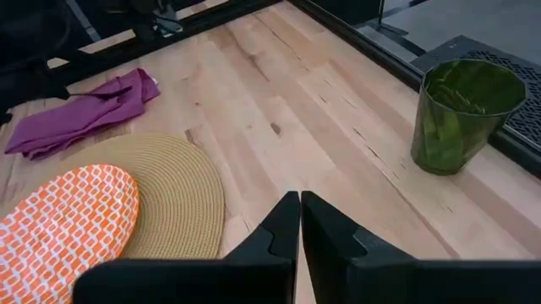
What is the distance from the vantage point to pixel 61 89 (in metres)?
0.49

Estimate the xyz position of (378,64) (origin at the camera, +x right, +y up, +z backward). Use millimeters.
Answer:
(193, 158, -487)

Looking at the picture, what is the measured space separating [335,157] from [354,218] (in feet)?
0.30

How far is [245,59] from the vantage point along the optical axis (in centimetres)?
57.5

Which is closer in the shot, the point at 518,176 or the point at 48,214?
the point at 518,176

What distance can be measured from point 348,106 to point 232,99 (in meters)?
0.20

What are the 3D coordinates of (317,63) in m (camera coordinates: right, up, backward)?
(0.090, 0.171, -0.521)

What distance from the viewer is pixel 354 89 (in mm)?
457

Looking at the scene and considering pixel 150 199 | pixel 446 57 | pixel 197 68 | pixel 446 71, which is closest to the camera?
pixel 446 71

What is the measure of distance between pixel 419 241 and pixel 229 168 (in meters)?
0.26

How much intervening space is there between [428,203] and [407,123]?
128 mm

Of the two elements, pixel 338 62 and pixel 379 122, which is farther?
pixel 338 62

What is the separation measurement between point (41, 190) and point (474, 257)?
569mm

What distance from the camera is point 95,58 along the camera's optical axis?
64.4 centimetres

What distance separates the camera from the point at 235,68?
559mm

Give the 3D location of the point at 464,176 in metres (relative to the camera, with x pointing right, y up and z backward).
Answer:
(0.233, -0.028, -0.326)

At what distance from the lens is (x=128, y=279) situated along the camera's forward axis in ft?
0.11

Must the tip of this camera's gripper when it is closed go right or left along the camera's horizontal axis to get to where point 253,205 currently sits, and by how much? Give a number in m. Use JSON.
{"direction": "left", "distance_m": 0.033}

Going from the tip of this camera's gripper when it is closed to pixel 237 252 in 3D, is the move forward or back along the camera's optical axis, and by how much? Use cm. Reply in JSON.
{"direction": "back", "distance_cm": 5.0}

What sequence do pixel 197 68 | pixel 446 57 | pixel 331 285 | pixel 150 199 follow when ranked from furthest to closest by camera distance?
1. pixel 446 57
2. pixel 197 68
3. pixel 150 199
4. pixel 331 285

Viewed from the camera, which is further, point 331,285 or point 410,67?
point 410,67

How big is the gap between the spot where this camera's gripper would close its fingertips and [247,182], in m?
0.27

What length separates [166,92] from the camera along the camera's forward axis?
55.1 centimetres

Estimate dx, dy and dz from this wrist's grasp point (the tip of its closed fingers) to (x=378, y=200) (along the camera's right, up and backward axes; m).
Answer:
(0.118, -0.038, -0.216)

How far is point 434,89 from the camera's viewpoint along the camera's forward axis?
0.992 ft

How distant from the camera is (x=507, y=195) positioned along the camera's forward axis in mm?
302

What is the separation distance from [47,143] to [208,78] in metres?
0.31
